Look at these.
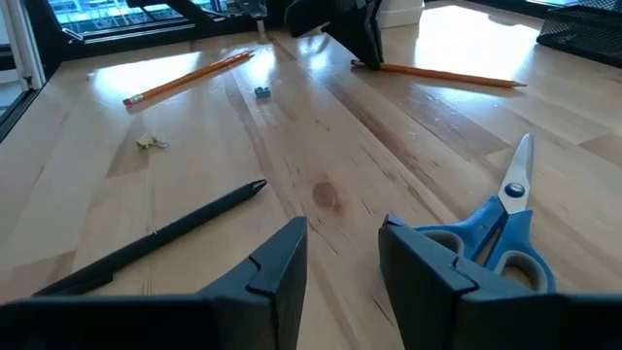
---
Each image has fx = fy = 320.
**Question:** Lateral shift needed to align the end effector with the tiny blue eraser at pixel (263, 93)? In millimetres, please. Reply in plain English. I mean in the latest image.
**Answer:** My estimate is 69 mm to the left.

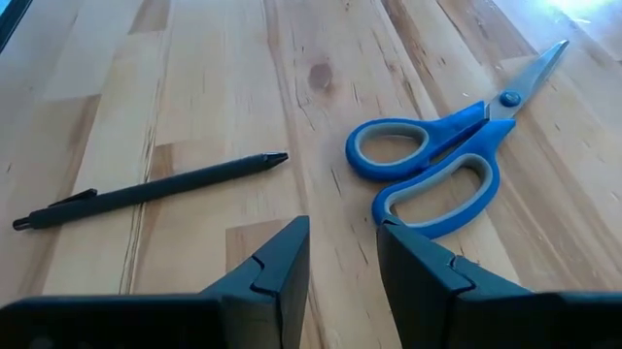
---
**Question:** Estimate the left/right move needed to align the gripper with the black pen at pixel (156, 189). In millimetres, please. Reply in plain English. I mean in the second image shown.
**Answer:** It comes to 98 mm to the left.

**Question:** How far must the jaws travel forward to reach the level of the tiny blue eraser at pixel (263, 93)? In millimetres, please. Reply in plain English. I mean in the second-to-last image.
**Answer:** Approx. 247 mm.

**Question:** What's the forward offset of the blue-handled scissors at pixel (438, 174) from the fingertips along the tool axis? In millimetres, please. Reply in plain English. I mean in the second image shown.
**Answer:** 56 mm more.

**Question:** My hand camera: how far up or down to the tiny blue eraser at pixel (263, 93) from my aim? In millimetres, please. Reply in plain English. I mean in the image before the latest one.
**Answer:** 22 mm up.

